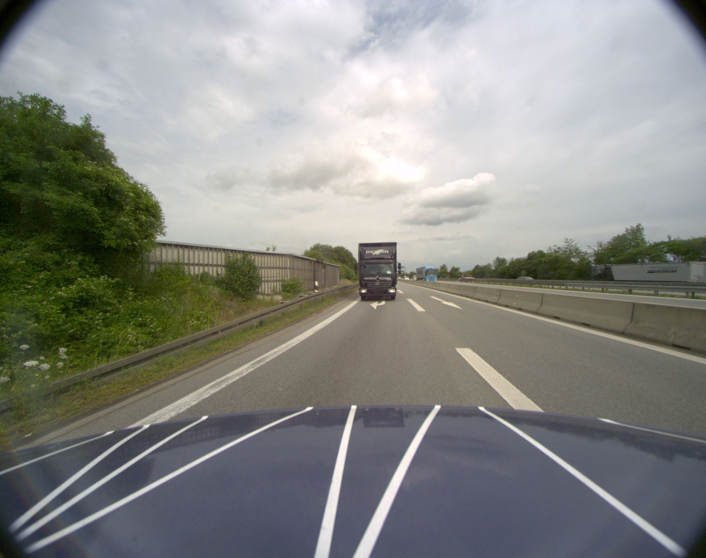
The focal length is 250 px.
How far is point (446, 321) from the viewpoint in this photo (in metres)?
8.92

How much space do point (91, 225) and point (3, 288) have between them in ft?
6.77

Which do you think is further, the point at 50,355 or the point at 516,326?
the point at 516,326

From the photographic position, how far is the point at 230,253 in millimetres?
12351

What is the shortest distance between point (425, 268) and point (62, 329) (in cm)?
6013

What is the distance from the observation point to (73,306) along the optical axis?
5905mm

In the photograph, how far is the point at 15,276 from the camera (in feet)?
18.1

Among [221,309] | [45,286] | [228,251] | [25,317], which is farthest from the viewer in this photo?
[228,251]

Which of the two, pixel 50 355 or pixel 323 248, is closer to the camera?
pixel 50 355

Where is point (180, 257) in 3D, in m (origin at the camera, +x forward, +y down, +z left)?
(10.63, -1.03, 7.45)

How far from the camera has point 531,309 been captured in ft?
33.1

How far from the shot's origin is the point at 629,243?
48695 mm

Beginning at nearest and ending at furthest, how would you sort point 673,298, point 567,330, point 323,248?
point 567,330, point 673,298, point 323,248

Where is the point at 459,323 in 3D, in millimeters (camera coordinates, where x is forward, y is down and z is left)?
(8609, 1425, -3656)

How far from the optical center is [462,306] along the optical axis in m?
13.0

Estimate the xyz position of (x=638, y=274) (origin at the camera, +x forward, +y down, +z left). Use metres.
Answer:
(34.15, -1.02, -39.16)

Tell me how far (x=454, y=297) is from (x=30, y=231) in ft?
67.5

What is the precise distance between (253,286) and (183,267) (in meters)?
3.02

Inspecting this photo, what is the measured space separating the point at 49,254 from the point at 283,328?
5.93 m

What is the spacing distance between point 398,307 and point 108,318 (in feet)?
36.8

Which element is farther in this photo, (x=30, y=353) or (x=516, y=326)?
(x=516, y=326)

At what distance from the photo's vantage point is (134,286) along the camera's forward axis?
872 centimetres

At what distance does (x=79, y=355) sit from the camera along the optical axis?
18.7 feet
